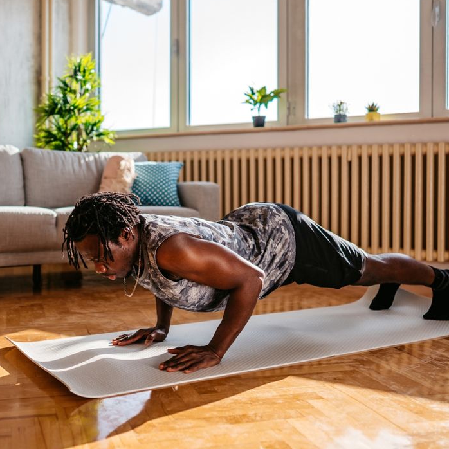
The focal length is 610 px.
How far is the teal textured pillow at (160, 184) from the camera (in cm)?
384.6
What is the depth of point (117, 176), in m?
3.93
